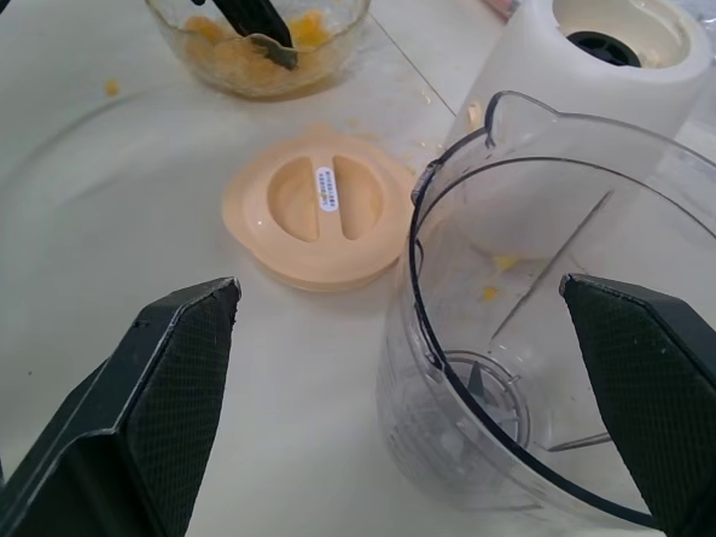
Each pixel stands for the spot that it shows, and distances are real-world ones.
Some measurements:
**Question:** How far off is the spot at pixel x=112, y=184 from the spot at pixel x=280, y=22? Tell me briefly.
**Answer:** It comes to 0.166 m.

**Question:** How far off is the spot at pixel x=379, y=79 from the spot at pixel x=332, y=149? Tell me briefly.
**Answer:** It comes to 0.120 m.

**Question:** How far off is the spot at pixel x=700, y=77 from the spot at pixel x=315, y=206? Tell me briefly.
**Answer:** It comes to 0.222 m.

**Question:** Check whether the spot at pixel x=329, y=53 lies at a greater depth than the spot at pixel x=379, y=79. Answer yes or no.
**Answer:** No.

